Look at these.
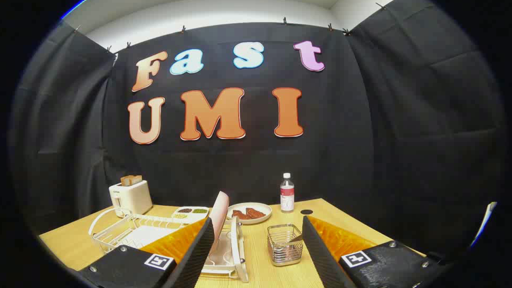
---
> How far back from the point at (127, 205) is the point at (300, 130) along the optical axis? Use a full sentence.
Relative to the camera, the point at (300, 130) is deeper than the point at (127, 205) by 14.8 inches.
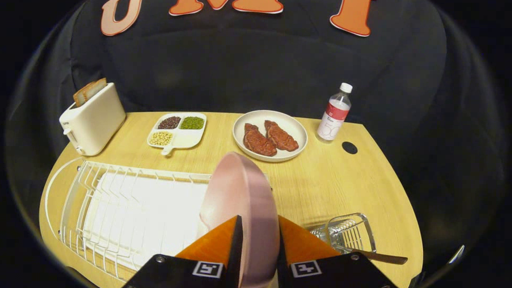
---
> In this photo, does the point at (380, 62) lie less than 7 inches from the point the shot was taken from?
no
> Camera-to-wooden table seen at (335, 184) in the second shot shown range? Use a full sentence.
The camera sees the wooden table seen at (335, 184) in the second shot shown at a depth of 13.7 inches.
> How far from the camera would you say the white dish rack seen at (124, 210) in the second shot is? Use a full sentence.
From where the picture was taken, the white dish rack seen at (124, 210) in the second shot is about 9.3 inches away.
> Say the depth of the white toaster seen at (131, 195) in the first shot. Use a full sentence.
Relative to the camera, the white toaster seen at (131, 195) in the first shot sits at a depth of 20.7 inches.
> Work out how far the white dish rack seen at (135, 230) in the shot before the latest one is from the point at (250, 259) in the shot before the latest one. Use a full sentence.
From the white dish rack seen at (135, 230) in the shot before the latest one to the point at (250, 259) in the shot before the latest one it is 16.3 inches.
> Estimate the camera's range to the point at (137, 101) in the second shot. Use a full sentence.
The image puts the point at (137, 101) in the second shot at a depth of 22.6 inches.
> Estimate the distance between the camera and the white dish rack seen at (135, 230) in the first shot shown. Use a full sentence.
The estimated depth of the white dish rack seen at (135, 230) in the first shot shown from the camera is 16.3 inches.
